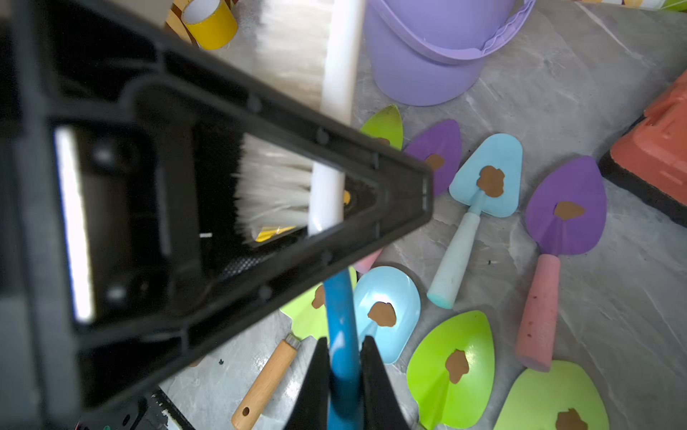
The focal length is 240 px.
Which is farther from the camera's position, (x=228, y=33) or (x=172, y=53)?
(x=228, y=33)

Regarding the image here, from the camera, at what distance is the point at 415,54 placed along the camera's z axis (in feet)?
0.851

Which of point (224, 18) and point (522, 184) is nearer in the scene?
point (522, 184)

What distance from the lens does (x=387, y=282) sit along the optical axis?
0.266 meters

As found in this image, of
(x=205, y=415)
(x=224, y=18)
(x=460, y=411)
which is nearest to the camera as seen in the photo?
(x=460, y=411)

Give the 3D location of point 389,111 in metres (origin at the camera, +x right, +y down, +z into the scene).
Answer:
(0.065, -0.132, 0.332)

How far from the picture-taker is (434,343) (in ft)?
0.786

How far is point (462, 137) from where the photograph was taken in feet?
1.043

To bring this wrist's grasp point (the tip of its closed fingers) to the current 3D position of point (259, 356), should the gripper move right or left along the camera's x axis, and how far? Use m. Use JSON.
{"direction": "left", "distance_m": 0.096}

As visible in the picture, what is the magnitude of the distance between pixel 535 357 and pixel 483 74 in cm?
33.0

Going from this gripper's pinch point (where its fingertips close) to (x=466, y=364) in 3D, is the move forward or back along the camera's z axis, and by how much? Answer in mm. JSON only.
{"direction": "forward", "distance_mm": 137}

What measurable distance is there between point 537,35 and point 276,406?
1.854ft

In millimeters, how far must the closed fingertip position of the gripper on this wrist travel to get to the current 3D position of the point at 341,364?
24

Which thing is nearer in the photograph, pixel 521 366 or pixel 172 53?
pixel 172 53

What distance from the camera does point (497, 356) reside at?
0.769ft

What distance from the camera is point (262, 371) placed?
0.830ft

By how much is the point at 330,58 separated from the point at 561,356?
30.8 cm

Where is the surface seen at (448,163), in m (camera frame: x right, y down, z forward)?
(0.133, -0.058, 0.300)

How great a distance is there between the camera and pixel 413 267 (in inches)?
10.89

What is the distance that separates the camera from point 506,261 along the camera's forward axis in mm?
260

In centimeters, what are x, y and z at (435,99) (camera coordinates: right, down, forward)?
(12.7, -14.3, 32.5)

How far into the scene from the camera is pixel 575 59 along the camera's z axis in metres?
0.322

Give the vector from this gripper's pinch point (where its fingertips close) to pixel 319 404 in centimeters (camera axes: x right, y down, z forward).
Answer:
(-0.7, -0.3, -3.0)

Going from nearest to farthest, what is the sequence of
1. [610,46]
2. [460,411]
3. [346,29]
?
[346,29], [460,411], [610,46]

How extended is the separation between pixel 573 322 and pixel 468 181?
6.36 inches

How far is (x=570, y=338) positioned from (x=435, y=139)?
0.775ft

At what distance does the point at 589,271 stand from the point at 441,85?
24.4 centimetres
